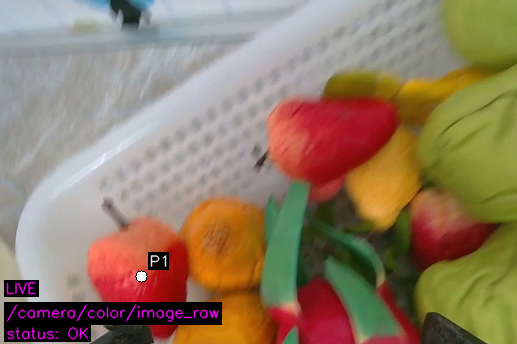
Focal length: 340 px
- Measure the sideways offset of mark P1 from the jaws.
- 75 millimetres to the left
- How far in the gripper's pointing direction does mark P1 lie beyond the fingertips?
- around 73 millimetres
